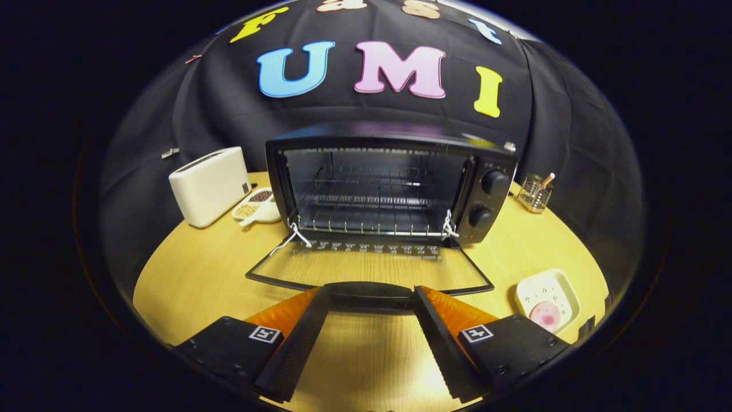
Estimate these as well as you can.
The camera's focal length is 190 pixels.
Need the closer of the dish at x=254, y=203 and the open door at x=369, y=269 to the camera. Answer in a sentence.

Comparing how far the dish at x=254, y=203 and the open door at x=369, y=269 are from the camera, the nearer is the open door.

Say the depth of pixel x=227, y=214. In centimeters, please. Answer in a sentence.

The distance from the camera to pixel x=227, y=214 is 34.6 centimeters.

Estimate the distance between the camera and pixel x=329, y=253. In centimeters, please. Answer in a sentence.

From where the picture was taken, pixel x=329, y=253 is about 27.8 centimeters away.

Could you check which is nearer to the camera, pixel x=270, y=166 or pixel x=481, y=259? Answer in a sentence.

Checking pixel x=270, y=166 against pixel x=481, y=259, the one with less depth is pixel x=270, y=166.

Which object lies further away from the lens, pixel x=367, y=92 or pixel x=326, y=345? Answer in a sentence.

Of pixel x=367, y=92 and pixel x=326, y=345, the more remote from the camera is pixel x=367, y=92.

distance camera pixel x=285, y=118
In centimeters, please. Answer in a sentence.

Seen from the camera, pixel x=285, y=118 lies at a depth of 57.3 centimeters.

